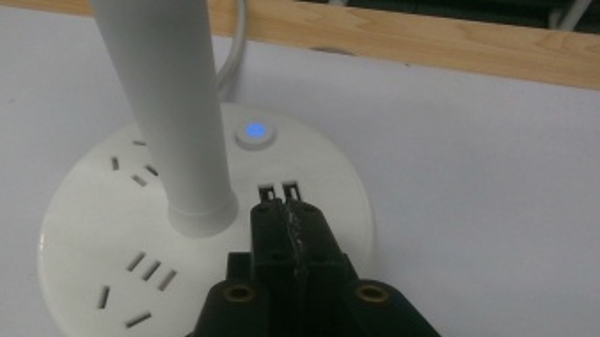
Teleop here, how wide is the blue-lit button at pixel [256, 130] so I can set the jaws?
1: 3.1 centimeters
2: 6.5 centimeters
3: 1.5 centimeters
3
